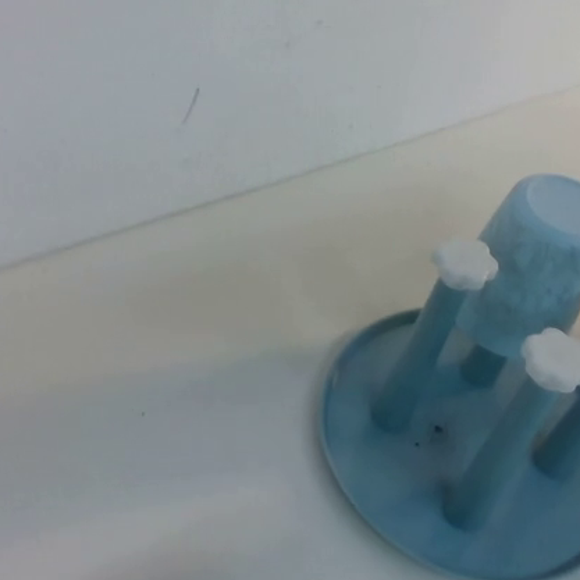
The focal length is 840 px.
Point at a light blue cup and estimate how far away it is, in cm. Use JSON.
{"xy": [550, 231], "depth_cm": 45.0}
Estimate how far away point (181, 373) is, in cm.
52.0
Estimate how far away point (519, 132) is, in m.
0.775
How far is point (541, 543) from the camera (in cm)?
47.2
